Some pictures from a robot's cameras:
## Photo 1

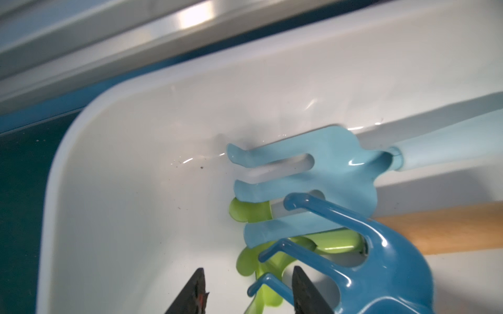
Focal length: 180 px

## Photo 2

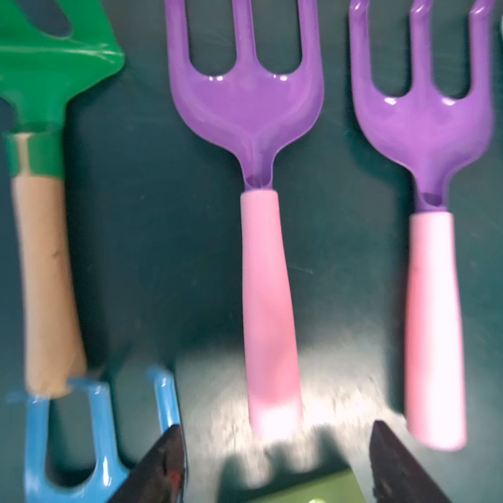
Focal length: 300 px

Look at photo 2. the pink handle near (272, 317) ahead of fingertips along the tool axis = 4.2 cm
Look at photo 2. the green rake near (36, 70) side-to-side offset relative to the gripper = 10.3 cm to the left
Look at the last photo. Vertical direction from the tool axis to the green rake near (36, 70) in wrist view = up
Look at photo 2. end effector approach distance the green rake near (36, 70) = 8.4 cm
